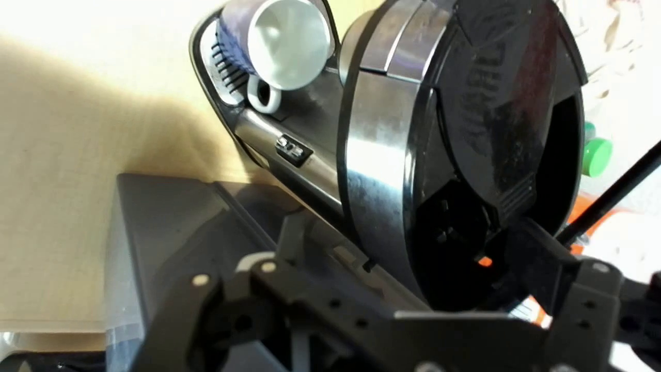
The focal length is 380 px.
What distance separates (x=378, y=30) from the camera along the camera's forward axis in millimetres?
201

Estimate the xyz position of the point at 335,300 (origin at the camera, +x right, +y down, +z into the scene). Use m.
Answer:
(0.001, 0.028, 0.092)

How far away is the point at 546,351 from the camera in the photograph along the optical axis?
0.074 meters

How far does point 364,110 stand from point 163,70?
275mm

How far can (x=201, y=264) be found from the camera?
0.251 m

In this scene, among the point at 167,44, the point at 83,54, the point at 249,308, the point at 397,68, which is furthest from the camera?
the point at 167,44

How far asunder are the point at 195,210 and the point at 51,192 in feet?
0.507

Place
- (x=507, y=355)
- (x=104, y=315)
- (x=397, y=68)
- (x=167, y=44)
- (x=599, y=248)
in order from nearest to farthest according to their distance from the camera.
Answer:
(x=507, y=355), (x=397, y=68), (x=167, y=44), (x=104, y=315), (x=599, y=248)

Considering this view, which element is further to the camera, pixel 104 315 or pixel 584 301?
pixel 104 315

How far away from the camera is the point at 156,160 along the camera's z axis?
1.361 ft

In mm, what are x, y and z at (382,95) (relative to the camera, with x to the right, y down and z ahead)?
(25, -46, 191)

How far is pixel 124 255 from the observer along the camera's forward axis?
0.271m

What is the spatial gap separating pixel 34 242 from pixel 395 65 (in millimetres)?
400

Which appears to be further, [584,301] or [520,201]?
[520,201]

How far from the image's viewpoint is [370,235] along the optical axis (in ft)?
0.756

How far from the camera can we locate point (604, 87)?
2.351ft

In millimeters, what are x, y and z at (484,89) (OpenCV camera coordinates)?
(71, -46, 179)

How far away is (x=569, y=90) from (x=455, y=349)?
18.9 cm

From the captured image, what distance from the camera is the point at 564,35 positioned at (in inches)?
7.65

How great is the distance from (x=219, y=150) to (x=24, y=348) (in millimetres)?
364

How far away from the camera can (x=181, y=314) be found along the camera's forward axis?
0.094 metres

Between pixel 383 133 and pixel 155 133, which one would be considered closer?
pixel 383 133

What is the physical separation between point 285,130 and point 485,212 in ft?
0.617
